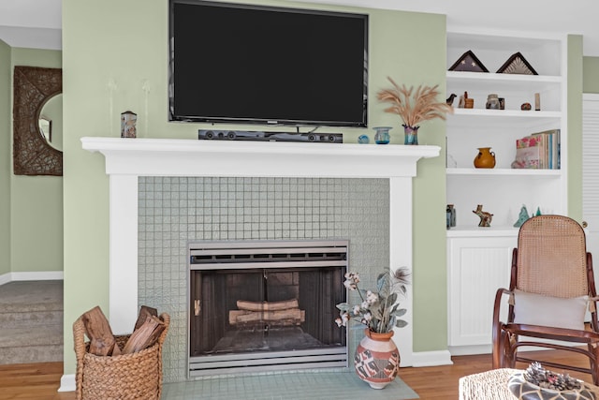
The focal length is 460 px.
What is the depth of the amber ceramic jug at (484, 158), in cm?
351.6
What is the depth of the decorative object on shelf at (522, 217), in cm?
362.5
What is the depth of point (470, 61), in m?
3.49
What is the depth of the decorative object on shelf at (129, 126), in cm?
271.7
